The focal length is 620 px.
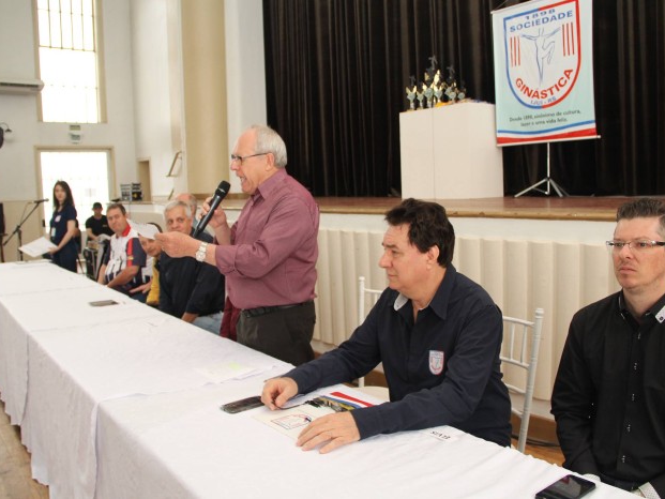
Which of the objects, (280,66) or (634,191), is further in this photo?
(280,66)

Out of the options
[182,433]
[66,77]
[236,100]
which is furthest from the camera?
[66,77]

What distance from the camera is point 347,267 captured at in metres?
4.22

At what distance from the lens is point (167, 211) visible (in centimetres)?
354

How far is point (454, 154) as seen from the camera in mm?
4827

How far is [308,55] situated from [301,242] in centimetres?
572

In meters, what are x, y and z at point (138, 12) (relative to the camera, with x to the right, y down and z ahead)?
(-3.58, -4.38, 11.61)

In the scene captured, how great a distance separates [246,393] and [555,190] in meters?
4.22

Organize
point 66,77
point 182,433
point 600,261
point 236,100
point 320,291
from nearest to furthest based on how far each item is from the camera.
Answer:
point 182,433 → point 600,261 → point 320,291 → point 236,100 → point 66,77

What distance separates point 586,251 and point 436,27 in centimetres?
400

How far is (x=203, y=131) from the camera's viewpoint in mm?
7452

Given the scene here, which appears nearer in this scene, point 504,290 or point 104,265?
point 504,290

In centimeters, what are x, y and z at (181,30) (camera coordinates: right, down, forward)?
(-175, -254, 729)

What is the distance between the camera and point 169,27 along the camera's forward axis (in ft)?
25.8

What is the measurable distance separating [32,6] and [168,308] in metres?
9.76

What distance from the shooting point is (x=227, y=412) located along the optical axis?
1.53m

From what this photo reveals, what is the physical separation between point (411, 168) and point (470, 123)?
61cm

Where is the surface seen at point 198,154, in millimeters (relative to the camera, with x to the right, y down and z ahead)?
(-1598, -1132, 7496)

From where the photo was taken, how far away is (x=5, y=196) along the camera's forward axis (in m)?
11.0

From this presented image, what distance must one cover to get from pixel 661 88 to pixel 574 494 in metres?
4.40

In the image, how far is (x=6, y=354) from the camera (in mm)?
2954

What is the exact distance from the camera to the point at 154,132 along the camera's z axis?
36.9 ft

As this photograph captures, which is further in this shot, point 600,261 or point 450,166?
point 450,166
